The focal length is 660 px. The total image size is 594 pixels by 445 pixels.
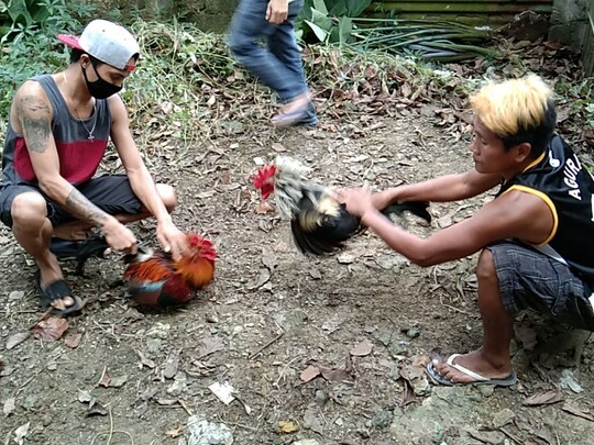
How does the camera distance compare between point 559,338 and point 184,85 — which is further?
point 184,85

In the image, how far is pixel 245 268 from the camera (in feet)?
12.5

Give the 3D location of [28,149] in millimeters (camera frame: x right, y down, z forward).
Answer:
(-1306, -353, 3220)

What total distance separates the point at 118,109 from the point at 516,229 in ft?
6.99

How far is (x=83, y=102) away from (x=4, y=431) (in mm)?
1591

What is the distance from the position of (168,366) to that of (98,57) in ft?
4.95

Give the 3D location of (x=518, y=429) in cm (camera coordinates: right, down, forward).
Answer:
(97, 90, 284)

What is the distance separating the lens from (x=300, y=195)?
3.20 m

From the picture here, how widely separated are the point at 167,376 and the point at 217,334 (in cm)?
34

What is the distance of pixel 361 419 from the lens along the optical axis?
115 inches

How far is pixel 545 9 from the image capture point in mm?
6486

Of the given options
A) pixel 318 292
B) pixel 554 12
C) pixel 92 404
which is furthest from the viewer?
pixel 554 12

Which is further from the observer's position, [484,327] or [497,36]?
[497,36]

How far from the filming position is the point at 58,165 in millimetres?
3285

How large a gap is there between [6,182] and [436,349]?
2356 mm

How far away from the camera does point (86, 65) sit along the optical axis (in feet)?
10.4

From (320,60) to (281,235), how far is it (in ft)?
6.98

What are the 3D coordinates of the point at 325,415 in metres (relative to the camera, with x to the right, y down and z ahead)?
(0.13, 0.87, 2.93)

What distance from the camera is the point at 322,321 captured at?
11.2ft

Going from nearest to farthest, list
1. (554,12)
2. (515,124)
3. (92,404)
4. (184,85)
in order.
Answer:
1. (515,124)
2. (92,404)
3. (184,85)
4. (554,12)

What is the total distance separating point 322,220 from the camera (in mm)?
3133

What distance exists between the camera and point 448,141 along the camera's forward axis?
4.90 m

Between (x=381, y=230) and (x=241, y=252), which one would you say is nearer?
(x=381, y=230)
